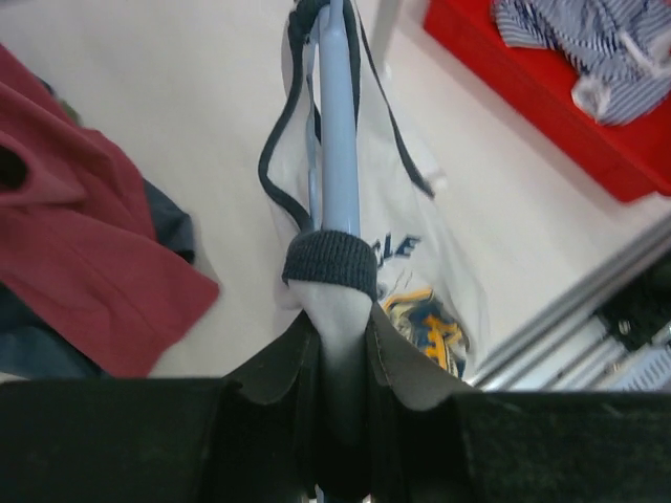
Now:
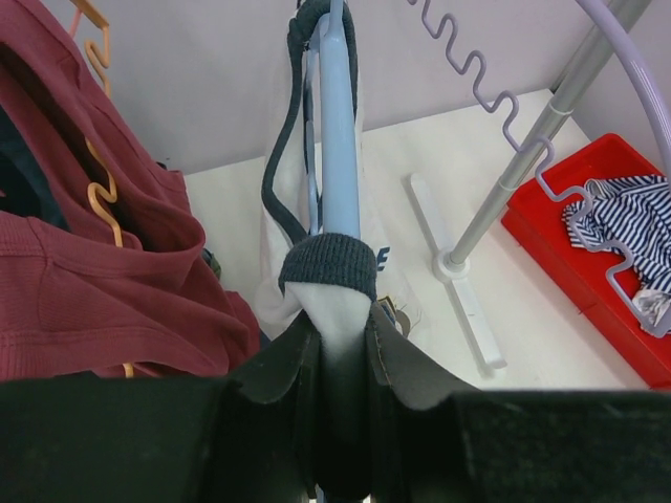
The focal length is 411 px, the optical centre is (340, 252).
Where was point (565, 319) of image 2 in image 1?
[504, 123]
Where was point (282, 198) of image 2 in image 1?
moved
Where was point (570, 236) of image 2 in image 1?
[502, 34]
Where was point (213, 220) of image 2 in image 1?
[56, 56]
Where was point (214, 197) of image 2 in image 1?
[51, 27]
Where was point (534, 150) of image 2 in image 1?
out of view
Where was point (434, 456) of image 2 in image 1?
on the gripper
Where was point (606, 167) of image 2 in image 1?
out of view
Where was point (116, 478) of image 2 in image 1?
on the gripper
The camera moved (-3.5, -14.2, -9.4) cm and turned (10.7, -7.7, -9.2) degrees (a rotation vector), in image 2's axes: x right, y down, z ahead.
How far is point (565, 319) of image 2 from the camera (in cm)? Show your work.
In image 1: (504, 123)
Lens distortion: small
Without the rotation = (504, 123) rotated by (-10.7, 7.7, 9.2) degrees = (578, 230)
Shift in y = 230 − 319 = -89 px
Pixels from centre = 230 − 252 = -22 px
Depth = (focal length × move down − pixels from centre × move ahead) / shift = (411 × (-14.2) − (-22) × (-9.4)) / (-89) = (-5836.2 − 206.8) / (-89) = -6043 / (-89) = 67.9 cm
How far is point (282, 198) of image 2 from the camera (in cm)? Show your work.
In image 1: it moved, so can't triangulate
Depth ≈ 17.2 cm
